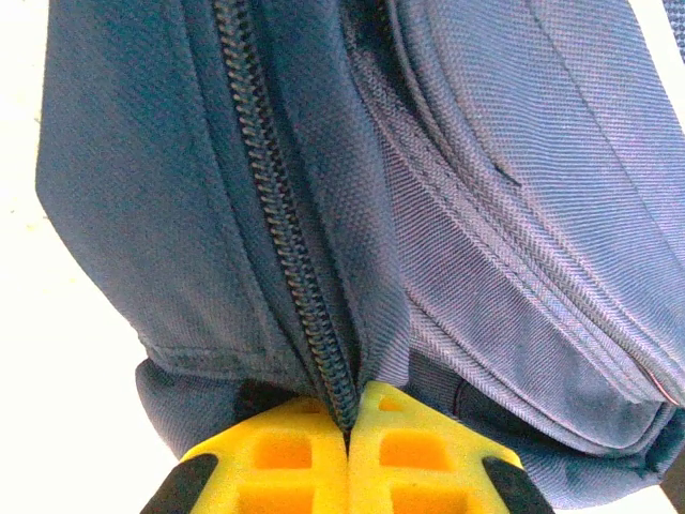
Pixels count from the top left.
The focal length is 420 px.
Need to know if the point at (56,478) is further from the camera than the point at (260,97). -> Yep
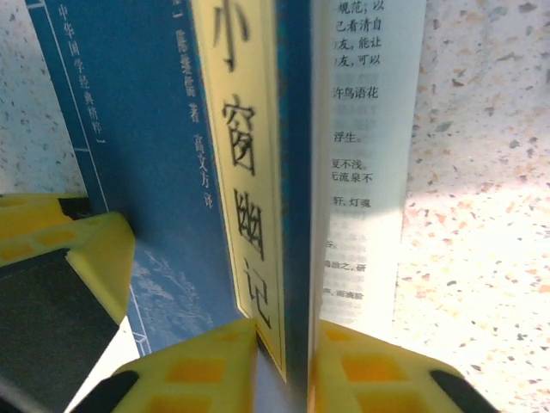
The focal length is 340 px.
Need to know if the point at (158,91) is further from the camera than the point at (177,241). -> Nope
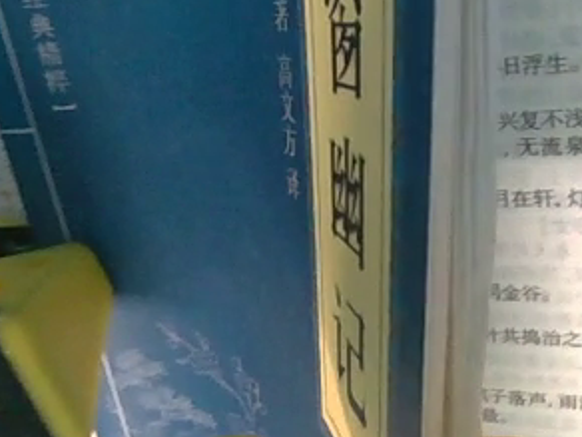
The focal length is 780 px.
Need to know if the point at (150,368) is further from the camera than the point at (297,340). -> Yep
